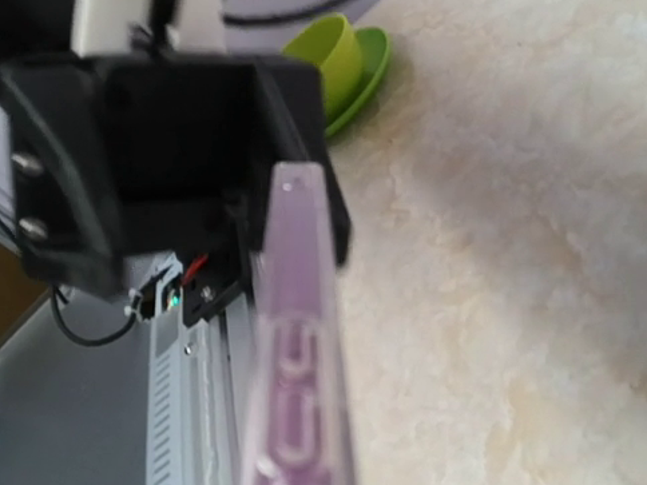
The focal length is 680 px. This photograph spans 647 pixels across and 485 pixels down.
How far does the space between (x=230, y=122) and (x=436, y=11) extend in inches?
16.56

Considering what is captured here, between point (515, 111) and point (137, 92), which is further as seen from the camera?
point (515, 111)

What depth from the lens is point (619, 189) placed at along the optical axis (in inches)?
12.90

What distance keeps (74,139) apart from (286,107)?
0.209ft

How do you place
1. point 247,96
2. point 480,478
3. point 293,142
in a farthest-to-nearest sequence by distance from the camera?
point 480,478, point 247,96, point 293,142

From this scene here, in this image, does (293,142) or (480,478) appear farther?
(480,478)

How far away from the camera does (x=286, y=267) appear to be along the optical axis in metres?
0.10

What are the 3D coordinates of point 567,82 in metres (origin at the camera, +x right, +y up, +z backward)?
(0.151, 0.098, -0.404)

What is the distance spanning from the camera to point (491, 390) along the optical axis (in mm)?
312

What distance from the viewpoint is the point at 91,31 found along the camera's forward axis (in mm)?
212

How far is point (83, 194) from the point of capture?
0.15 meters

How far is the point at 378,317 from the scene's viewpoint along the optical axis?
1.306ft

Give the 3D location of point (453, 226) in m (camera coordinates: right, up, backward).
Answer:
(0.077, 0.009, -0.400)

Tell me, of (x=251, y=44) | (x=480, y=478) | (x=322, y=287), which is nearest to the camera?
(x=322, y=287)

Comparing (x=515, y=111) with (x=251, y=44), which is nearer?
(x=515, y=111)

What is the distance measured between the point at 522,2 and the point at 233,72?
1.181 ft

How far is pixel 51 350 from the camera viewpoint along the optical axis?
29.15 inches

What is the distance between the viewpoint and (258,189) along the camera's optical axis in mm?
224

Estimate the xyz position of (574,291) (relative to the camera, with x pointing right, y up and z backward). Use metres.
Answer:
(0.118, -0.023, -0.312)

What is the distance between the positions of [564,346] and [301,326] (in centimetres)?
24.7

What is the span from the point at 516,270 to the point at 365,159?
199 millimetres

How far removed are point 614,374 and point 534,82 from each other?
0.22 m

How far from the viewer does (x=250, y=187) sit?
0.775 ft
